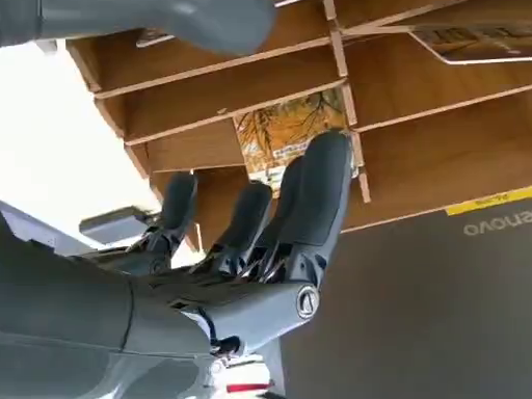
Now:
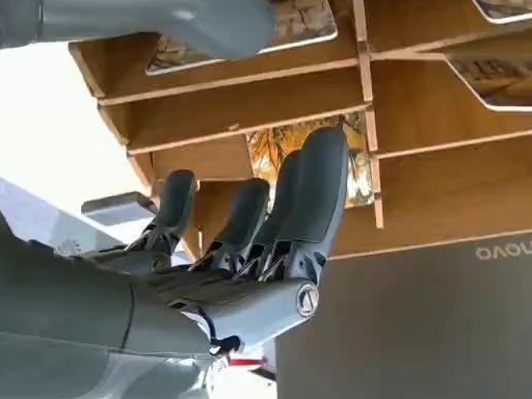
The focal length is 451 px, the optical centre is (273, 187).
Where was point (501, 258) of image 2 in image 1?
[487, 232]
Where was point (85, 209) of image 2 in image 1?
[83, 227]
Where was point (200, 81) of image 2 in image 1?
[188, 68]
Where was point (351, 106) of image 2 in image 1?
[328, 83]
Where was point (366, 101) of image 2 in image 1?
[341, 77]
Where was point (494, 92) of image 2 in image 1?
[452, 51]
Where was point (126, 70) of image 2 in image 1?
[119, 64]
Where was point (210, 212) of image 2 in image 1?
[206, 202]
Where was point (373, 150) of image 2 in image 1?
[352, 124]
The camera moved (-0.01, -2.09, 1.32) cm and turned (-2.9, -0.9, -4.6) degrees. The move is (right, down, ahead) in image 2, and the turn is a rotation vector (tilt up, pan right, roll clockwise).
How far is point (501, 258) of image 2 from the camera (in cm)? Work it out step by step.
In image 1: (487, 232)
Lens distortion: small
Corrected for the turn = (487, 232) rotated by (2.9, 0.9, 4.6) degrees = (491, 227)
Disparity in y = 227 - 258 = -31 px
Pixels from centre = 227 - 187 = 40 px
Depth = (focal length × move down - pixels from centre × move ahead) / disparity = (451 × (-2.09) - 40 × 1.32) / (-31) = (-942.59 - 52.8) / (-31) = -995.39 / (-31) = 32.1 cm
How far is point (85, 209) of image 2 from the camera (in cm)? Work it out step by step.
In image 1: (83, 227)
Lens distortion: small
Corrected for the turn = (83, 227) rotated by (2.9, 0.9, 4.6) degrees = (90, 189)
Disparity in y = 189 - 209 = -20 px
Pixels from centre = 189 - 187 = 2 px
Depth = (focal length × move down - pixels from centre × move ahead) / disparity = (451 × (-2.09) - 2 × 1.32) / (-20) = (-942.59 - 2.64) / (-20) = -945.23 / (-20) = 47.3 cm
